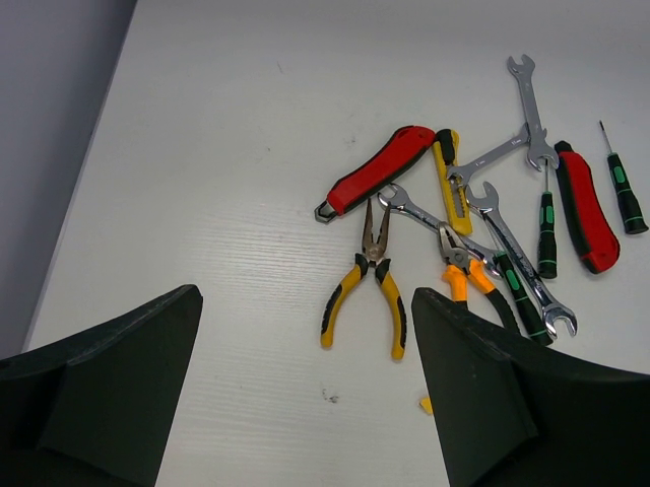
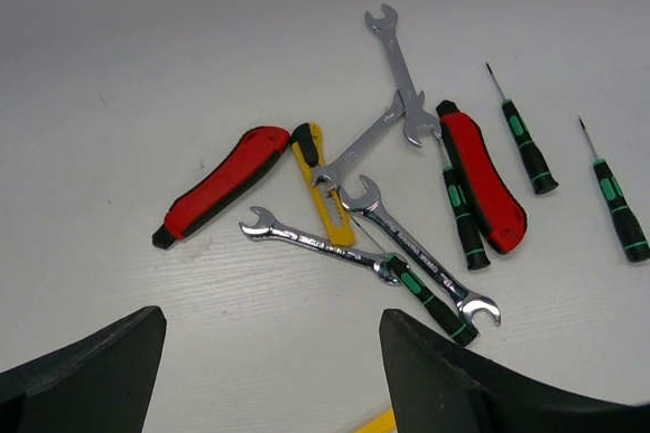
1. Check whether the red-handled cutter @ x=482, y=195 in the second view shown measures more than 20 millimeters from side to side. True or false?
true
